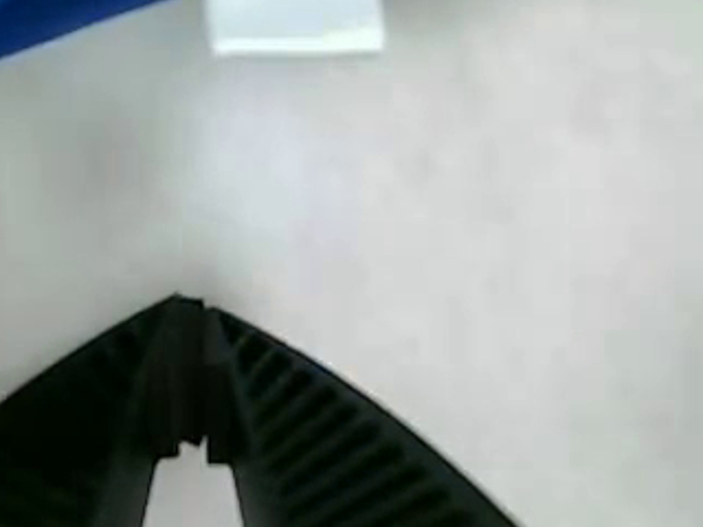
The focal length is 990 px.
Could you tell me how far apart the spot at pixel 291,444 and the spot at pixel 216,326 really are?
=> 2.2 cm.
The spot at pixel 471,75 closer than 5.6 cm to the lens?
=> No.
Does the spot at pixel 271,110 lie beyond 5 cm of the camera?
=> Yes.
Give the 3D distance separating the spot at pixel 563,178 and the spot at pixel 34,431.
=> 6.7 cm.
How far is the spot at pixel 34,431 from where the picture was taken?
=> 10.1 cm.
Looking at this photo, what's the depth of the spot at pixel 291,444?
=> 10.3 cm.
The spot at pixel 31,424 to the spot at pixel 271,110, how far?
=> 4.5 cm.
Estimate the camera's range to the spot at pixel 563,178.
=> 12.0 cm.
